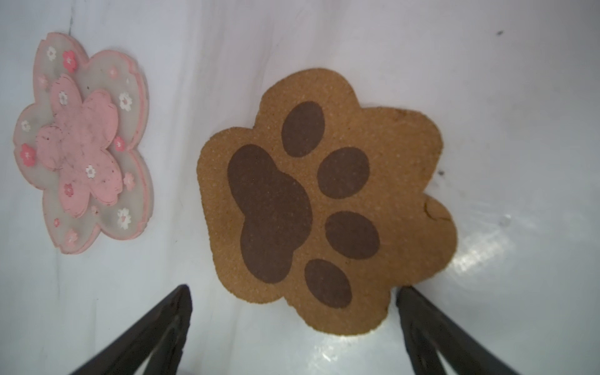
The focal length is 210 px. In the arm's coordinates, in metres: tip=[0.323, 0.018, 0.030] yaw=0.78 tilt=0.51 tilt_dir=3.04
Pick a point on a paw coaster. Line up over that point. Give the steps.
Paw coaster: pixel (328, 229)
Going straight down, the gripper lands at: (298, 279)
Offset right in the image ≈ 0.015 m
Offset up in the image ≈ 0.026 m
Image right, in the arm's axes = (cos(yaw), sin(yaw)) = (cos(0.78), sin(0.78)) = (0.711, 0.703)
Image up, in the arm's axes = (-sin(yaw), cos(yaw)) = (-0.703, 0.711)
Move = offset right * image right + offset up * image up = 0.015 * (0.711, 0.703) + 0.026 * (-0.703, 0.711) = (-0.008, 0.029) m
New position = tip + move = (0.323, 0.018) + (-0.008, 0.029) = (0.315, 0.047) m
Distance to move = sqrt((-0.008)^2 + 0.029^2) = 0.030 m
Lined up already (within 0.02 m)? 0.030 >= 0.02, so no
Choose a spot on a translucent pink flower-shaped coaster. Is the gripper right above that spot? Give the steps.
Translucent pink flower-shaped coaster: pixel (80, 129)
Going straight down, the gripper lands at: (298, 279)
Offset right in the image ≈ -0.171 m
Offset up in the image ≈ 0.078 m
Image right, in the arm's axes = (cos(yaw), sin(yaw)) = (cos(0.78), sin(0.78)) = (0.711, 0.703)
Image up, in the arm's axes = (-sin(yaw), cos(yaw)) = (-0.703, 0.711)
Move = offset right * image right + offset up * image up = -0.171 * (0.711, 0.703) + 0.078 * (-0.703, 0.711) = (-0.176, -0.065) m
New position = tip + move = (0.323, 0.018) + (-0.176, -0.065) = (0.147, -0.047) m
Distance to move = sqrt((-0.176)^2 + (-0.065)^2) = 0.188 m
Lined up (within 0.02 m)? 0.188 >= 0.02, so no
